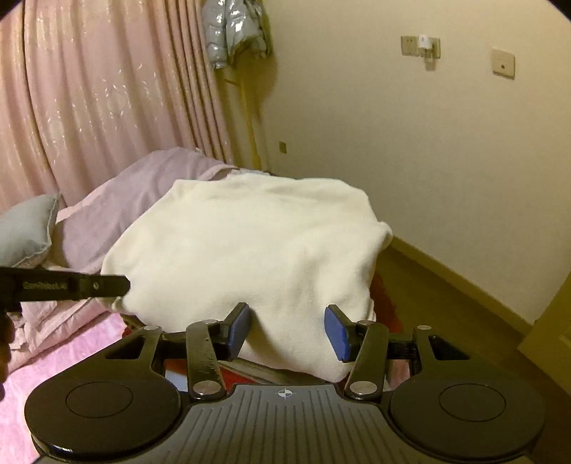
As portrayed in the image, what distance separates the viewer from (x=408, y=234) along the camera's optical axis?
126.1 centimetres

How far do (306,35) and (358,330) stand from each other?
143.0cm

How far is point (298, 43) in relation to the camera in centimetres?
108.5

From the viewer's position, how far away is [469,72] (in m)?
0.614

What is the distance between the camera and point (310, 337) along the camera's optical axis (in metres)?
0.138

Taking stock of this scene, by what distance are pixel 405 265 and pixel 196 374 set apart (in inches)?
56.33

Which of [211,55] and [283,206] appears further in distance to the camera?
[211,55]

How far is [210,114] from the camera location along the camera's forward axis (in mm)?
1519

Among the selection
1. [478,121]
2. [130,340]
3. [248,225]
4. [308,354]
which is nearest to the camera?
[130,340]

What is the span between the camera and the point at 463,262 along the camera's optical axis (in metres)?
1.060

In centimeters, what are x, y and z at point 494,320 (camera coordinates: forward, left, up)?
(95.2, -99.7, -34.5)

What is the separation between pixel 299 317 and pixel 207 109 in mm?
1701

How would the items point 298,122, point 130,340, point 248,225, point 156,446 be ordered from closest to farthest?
1. point 156,446
2. point 130,340
3. point 248,225
4. point 298,122

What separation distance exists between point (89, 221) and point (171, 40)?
1.294m

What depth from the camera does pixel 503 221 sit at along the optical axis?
0.804m

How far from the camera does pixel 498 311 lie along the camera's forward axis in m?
0.954

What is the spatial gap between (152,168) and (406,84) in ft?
3.204

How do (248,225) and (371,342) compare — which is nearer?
(371,342)

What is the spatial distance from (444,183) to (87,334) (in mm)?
1320

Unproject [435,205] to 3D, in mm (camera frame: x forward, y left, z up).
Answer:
(1052, -670, 189)

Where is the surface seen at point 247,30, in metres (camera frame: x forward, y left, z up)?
(1.045, 0.195, 1.131)

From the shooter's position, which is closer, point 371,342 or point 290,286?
point 371,342

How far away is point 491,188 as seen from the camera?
2.583ft
